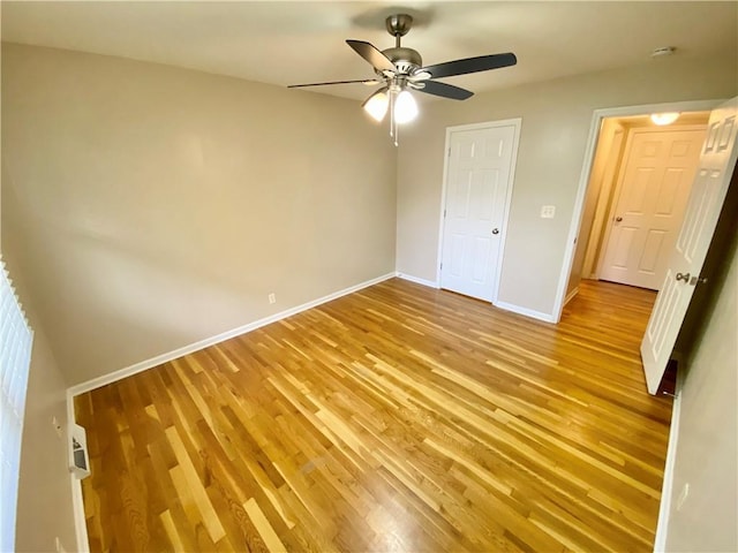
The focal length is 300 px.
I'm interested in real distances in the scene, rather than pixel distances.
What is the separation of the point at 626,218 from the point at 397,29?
4.48 m

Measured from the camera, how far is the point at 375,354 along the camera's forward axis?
2781 millimetres

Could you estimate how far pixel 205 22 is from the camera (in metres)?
1.64

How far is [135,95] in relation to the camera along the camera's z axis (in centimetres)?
217

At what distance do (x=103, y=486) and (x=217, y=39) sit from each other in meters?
2.65

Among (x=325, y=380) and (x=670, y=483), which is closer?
(x=670, y=483)

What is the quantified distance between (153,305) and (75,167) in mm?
1128

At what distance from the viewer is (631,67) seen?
95.3 inches

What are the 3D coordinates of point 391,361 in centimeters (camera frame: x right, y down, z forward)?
(20, 75, 268)

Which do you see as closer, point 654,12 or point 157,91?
point 654,12

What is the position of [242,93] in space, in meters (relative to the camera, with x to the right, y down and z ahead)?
(-1.11, -1.61, 2.67)

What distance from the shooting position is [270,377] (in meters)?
2.50

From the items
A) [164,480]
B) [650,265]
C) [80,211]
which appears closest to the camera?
[164,480]

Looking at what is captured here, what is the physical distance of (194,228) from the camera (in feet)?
8.66

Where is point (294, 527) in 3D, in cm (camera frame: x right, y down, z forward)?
(-36, 120, 145)

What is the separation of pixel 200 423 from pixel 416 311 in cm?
240

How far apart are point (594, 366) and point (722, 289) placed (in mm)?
998

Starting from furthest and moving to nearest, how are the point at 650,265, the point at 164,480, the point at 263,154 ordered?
the point at 650,265 > the point at 263,154 > the point at 164,480

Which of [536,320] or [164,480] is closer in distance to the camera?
[164,480]

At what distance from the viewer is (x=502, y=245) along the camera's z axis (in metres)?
3.54

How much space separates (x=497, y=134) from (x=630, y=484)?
3.15 metres

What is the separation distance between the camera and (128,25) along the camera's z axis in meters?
1.66

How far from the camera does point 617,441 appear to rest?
1.87 m
